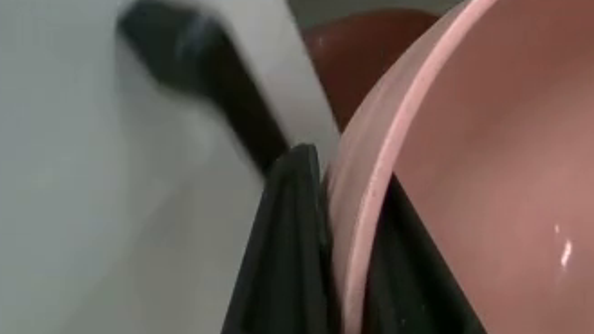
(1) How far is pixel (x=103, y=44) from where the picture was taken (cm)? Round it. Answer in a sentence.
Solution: Pixel (x=103, y=44) appears at a camera distance of 13cm.
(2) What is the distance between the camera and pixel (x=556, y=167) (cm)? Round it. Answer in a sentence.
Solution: The camera sees pixel (x=556, y=167) at a depth of 17cm.
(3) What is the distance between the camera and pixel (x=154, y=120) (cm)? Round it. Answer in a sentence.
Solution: From where the picture was taken, pixel (x=154, y=120) is about 15cm away.
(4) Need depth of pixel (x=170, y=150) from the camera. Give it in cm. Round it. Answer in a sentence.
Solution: Pixel (x=170, y=150) sits 15cm from the camera.
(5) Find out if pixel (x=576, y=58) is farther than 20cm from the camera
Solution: Nope.
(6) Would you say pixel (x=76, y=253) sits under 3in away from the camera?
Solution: Nope.
